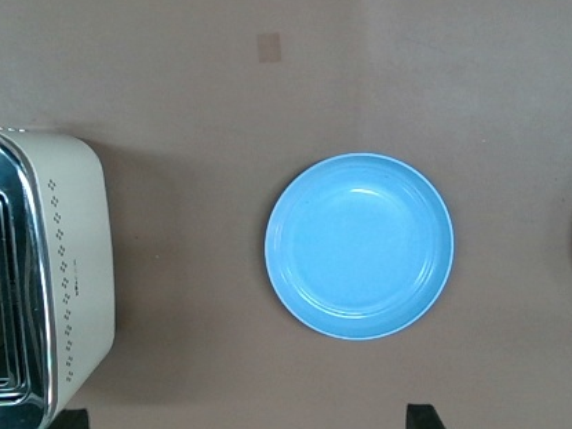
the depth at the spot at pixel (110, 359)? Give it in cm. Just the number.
58.7

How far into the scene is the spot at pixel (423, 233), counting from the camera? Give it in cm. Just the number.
57.0

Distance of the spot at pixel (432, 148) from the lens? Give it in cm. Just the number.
57.2

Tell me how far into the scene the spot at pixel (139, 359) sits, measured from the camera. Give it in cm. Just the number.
58.8

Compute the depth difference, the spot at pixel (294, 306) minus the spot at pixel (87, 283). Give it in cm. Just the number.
8.9

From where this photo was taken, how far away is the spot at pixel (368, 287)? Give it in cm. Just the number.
57.8

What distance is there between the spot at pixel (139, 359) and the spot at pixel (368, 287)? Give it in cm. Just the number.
26.4

